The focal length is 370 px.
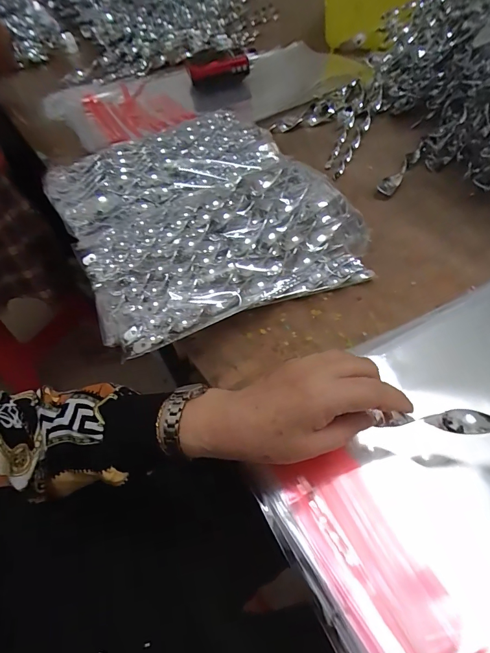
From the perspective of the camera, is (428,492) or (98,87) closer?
(428,492)

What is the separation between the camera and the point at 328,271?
1.387ft

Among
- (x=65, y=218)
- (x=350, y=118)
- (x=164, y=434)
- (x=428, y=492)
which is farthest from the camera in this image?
(x=350, y=118)

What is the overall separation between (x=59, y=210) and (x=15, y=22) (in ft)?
2.485

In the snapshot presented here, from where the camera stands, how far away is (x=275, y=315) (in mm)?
414

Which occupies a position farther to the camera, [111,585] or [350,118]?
[350,118]

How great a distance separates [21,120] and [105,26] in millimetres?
317

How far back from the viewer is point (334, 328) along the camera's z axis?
0.400 m

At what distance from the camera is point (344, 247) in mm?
420

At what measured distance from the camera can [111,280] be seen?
0.371 meters

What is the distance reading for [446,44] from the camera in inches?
22.40

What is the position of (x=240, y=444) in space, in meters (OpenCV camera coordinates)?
(-0.003, 0.083, 0.259)

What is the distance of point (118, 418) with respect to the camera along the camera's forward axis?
31.9cm

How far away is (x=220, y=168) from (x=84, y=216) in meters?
0.187

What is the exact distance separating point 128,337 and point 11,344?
32.76 inches

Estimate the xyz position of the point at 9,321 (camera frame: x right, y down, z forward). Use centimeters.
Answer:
(-57.9, -1.2, 90.7)

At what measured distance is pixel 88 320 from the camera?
37.18 inches

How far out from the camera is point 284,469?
360mm

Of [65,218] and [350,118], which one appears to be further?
[350,118]

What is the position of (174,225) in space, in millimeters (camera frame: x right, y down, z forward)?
(-80, -114, 415)

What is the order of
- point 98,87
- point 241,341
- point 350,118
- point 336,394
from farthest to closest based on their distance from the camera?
1. point 98,87
2. point 350,118
3. point 241,341
4. point 336,394

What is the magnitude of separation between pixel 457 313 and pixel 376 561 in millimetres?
248
